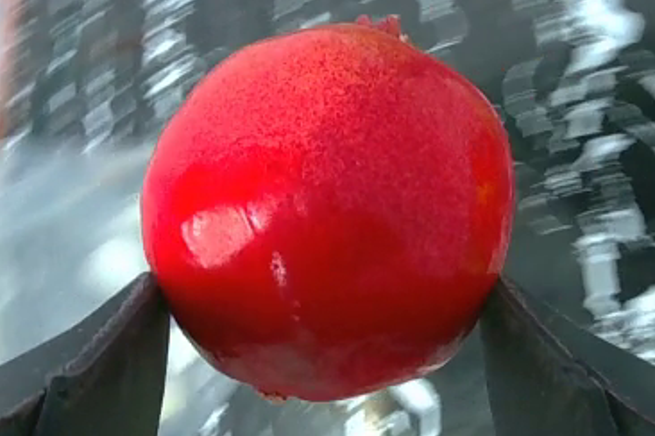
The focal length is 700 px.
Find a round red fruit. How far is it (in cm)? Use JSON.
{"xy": [326, 190], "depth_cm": 11.2}
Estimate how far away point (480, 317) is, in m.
0.142
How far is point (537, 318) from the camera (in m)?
0.112
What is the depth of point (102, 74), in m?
0.648
